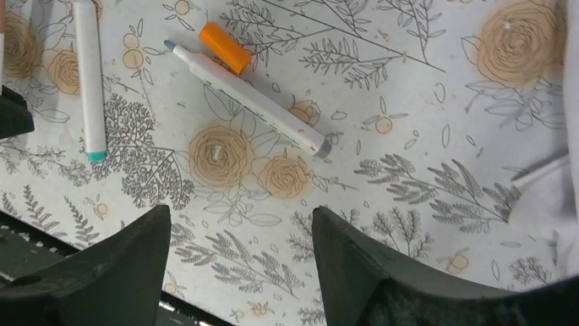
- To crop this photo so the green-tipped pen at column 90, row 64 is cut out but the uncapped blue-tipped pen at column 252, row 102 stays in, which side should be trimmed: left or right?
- Left.
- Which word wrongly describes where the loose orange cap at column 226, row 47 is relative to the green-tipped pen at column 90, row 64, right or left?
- Left.
